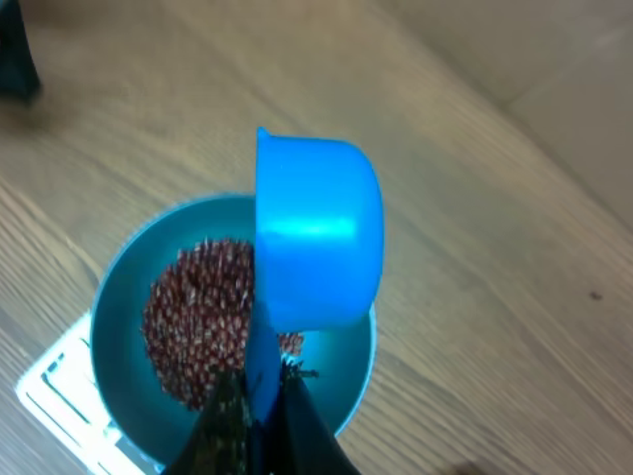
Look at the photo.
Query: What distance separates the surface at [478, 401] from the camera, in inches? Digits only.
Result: 15
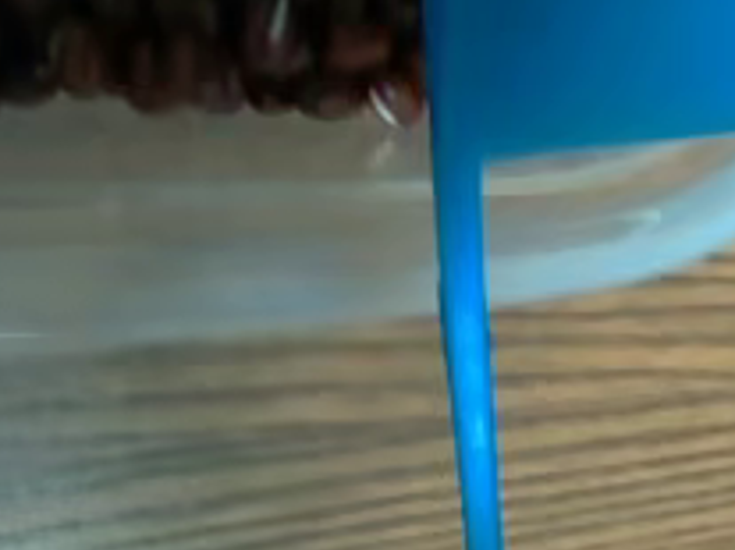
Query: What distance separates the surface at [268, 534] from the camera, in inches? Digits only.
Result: 8
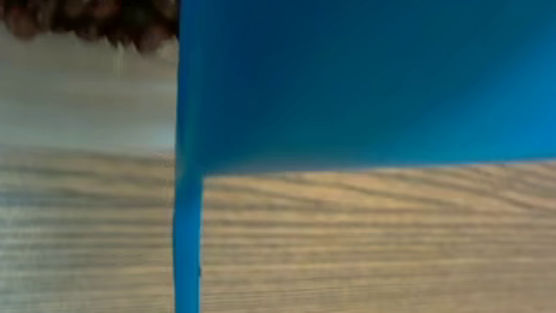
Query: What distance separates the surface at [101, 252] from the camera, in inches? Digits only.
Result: 7
